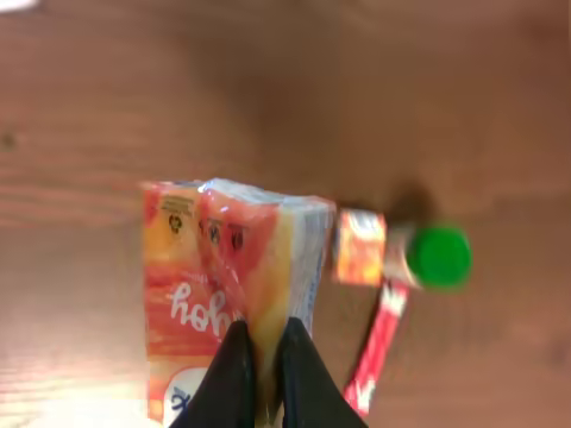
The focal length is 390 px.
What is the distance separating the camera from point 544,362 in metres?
0.552

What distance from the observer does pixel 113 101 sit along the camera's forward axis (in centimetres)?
39.0

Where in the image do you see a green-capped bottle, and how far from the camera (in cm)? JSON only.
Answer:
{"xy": [439, 257], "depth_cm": 40.4}

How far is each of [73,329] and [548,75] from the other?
2.348 feet

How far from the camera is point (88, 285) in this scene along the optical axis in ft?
1.214

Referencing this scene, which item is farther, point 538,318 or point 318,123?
point 538,318

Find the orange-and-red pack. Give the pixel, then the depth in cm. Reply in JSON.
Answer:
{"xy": [228, 285], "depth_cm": 9.4}

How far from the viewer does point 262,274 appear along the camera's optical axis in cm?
8.3

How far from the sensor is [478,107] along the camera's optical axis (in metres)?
0.546

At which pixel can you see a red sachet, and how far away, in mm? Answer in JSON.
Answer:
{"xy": [377, 339], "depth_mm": 461}

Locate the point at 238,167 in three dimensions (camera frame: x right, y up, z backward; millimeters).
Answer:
(-53, 52, -429)

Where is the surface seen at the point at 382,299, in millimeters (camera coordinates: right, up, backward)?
(115, -102, -469)

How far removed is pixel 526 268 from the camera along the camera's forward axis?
0.553 metres

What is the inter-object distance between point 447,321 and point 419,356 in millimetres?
59

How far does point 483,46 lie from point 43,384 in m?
0.678

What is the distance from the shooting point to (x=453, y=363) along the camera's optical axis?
0.503 meters

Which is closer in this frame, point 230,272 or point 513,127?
point 230,272

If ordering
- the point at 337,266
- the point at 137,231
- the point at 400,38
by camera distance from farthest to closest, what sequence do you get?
the point at 400,38 → the point at 337,266 → the point at 137,231

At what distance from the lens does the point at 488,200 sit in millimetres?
539

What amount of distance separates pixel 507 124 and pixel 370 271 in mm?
311
